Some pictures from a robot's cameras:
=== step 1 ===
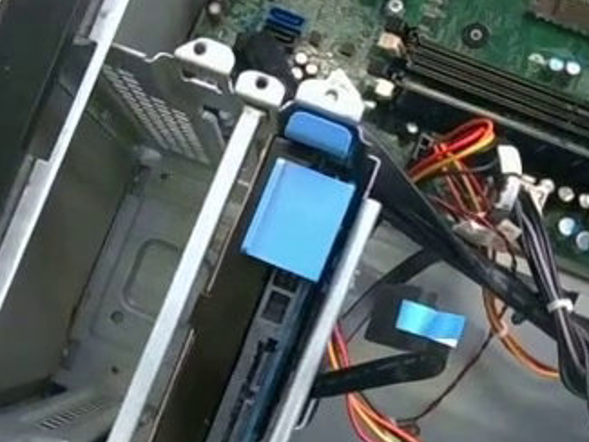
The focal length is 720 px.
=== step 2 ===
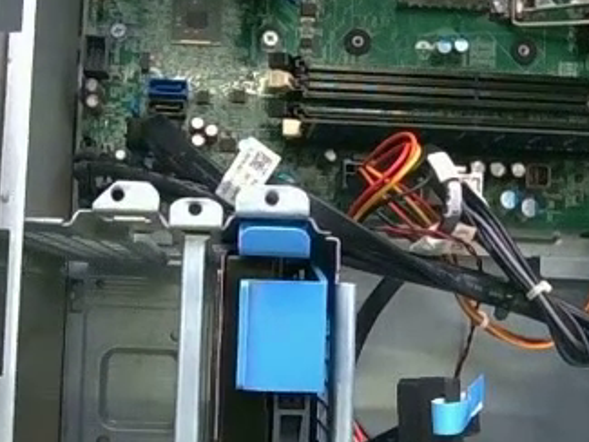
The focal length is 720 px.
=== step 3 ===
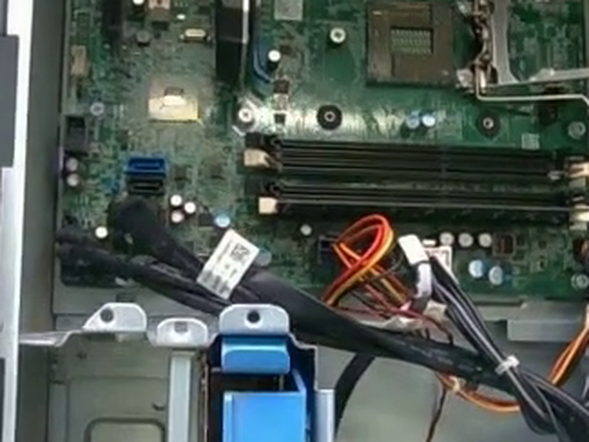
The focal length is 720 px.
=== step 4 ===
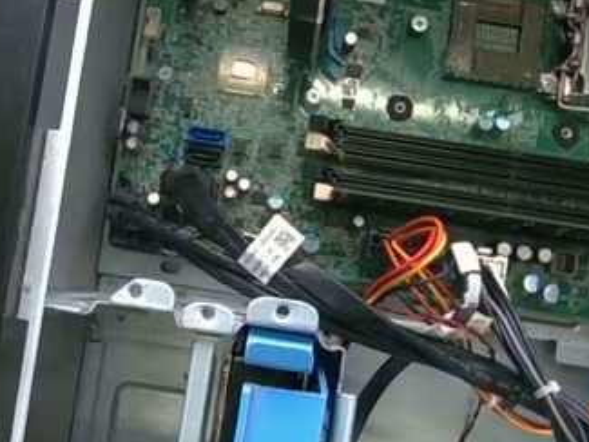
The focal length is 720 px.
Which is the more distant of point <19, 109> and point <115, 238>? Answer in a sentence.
Of the two, point <19, 109> and point <115, 238>, the farther is point <115, 238>.
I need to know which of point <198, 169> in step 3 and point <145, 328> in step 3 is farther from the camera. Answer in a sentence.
Checking point <198, 169> in step 3 against point <145, 328> in step 3, the farther from the camera turns out to be point <198, 169> in step 3.
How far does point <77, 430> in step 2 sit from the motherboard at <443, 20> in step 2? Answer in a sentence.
From the motherboard at <443, 20> in step 2 to point <77, 430> in step 2 it is 24.3 cm.
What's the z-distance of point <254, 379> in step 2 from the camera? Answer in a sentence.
Seen from the camera, point <254, 379> in step 2 lies at a depth of 16.5 cm.
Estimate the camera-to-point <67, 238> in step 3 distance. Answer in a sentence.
Along the camera's viewing axis, point <67, 238> in step 3 is 28.3 cm out.
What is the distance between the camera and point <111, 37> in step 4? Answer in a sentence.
Point <111, 37> in step 4 lies at roughly 27.3 cm from the camera.
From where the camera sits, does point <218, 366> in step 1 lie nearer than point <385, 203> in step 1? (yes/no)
yes
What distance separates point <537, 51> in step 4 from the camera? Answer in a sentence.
In camera coordinates, point <537, 51> in step 4 has a depth of 32.8 cm.
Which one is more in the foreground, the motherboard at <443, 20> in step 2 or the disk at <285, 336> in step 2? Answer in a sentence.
Of the two, the motherboard at <443, 20> in step 2 and the disk at <285, 336> in step 2, the one nearest the camera is the disk.
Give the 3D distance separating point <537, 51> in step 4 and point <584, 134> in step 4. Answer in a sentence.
A straight line from point <537, 51> in step 4 to point <584, 134> in step 4 would be 4.2 cm long.
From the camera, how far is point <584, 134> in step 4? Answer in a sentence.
From the lens, point <584, 134> in step 4 is about 32.7 cm away.
